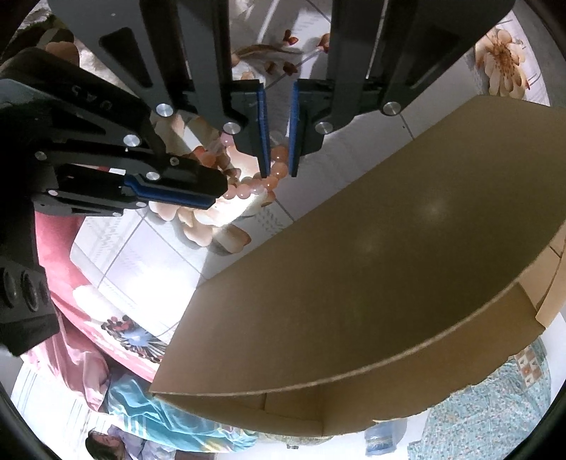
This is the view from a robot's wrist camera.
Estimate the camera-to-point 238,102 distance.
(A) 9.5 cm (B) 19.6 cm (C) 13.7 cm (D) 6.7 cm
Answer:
D
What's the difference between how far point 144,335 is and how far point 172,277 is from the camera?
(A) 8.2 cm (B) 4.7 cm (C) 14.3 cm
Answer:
B
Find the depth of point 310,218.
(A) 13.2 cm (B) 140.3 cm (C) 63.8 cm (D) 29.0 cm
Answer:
A
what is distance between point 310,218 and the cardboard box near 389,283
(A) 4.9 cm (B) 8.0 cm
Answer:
B
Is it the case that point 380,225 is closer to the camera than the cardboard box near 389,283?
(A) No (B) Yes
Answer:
A
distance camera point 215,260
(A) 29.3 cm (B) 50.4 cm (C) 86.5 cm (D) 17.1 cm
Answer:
D
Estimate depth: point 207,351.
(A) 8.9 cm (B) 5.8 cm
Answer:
A
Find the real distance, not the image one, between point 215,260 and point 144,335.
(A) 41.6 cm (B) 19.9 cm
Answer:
B
